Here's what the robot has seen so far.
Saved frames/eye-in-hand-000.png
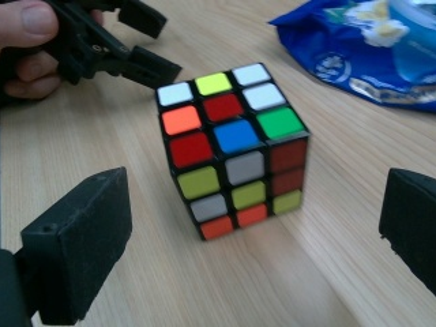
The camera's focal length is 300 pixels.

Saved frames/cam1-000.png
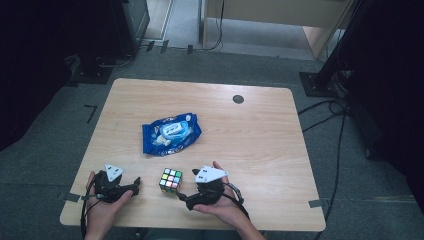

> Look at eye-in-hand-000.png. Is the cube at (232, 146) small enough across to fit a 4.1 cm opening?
No.
